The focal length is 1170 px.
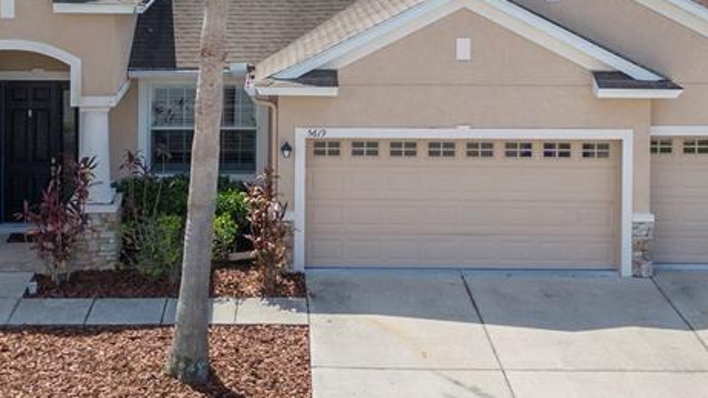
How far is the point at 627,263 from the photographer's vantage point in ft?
50.4

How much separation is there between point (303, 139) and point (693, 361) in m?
5.41

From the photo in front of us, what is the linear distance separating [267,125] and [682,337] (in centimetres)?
646

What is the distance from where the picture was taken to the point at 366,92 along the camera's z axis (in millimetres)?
14869

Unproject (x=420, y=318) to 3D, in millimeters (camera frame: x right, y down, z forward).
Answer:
(743, 1355, 13557)

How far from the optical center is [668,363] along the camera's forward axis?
12.4 metres

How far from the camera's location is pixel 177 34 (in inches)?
674

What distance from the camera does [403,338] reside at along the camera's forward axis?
12866mm

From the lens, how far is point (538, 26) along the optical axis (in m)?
14.7

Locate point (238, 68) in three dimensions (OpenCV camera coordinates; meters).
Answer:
(-1.63, -1.85, 16.45)

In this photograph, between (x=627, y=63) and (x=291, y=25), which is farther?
(x=291, y=25)

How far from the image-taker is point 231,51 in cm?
1696

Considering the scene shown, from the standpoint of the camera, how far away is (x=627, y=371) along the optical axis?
12.1 metres

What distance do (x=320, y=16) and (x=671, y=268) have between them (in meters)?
6.40

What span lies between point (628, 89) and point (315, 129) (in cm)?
393

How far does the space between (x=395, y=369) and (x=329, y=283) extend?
2.98 meters

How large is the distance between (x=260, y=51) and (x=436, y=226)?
3.84 meters

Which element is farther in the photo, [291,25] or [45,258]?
[291,25]

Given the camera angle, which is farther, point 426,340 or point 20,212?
point 20,212

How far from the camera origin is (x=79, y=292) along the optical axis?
1418cm

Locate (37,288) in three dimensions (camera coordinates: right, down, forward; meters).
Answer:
(-3.87, 1.09, 14.26)
